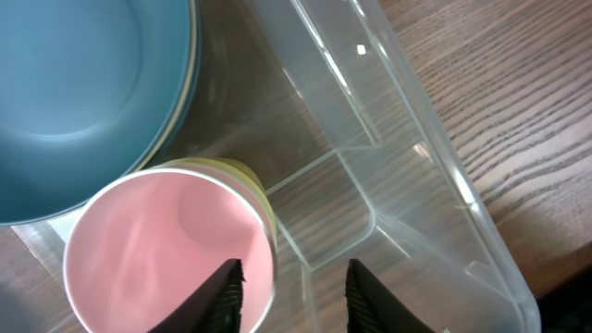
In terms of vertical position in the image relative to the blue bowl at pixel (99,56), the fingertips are further down.
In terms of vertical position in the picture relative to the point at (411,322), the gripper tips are further up.
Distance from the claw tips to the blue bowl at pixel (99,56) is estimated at 18.8 centimetres.
